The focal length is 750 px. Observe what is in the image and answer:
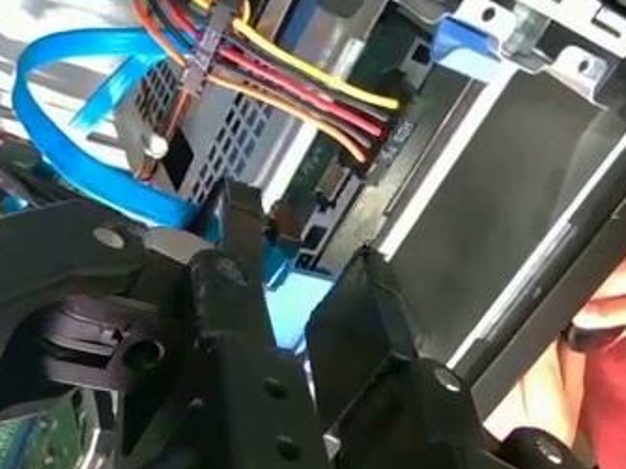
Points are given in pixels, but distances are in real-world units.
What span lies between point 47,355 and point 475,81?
137mm

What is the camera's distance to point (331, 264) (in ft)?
0.69

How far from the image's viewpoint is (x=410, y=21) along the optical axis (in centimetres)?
18.4

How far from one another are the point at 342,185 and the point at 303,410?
0.380 feet

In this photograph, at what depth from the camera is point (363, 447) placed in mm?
116

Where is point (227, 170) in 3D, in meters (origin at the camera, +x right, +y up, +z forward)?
(-0.026, 0.019, 0.223)

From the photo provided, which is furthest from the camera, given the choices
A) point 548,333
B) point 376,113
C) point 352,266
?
point 548,333

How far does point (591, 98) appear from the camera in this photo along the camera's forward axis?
209 millimetres

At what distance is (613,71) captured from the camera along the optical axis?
0.20 metres

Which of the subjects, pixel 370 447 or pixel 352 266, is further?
pixel 352 266

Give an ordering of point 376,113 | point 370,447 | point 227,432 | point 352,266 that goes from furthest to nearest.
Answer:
point 376,113, point 352,266, point 370,447, point 227,432

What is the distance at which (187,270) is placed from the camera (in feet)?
0.37

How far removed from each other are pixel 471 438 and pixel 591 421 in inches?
26.83

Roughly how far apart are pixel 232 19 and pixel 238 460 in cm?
11.5

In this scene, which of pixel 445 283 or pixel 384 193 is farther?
pixel 445 283

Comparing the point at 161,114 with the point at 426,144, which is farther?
the point at 161,114

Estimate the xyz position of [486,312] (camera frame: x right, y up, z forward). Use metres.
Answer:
(0.053, -0.024, 0.231)

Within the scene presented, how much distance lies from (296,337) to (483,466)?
125 mm

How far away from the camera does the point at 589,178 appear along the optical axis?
0.21m

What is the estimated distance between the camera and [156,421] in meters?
0.10

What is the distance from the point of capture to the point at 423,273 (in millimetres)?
279

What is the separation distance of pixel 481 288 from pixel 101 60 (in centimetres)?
17.9

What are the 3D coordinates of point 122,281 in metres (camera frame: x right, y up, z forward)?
(-0.027, -0.007, 0.102)
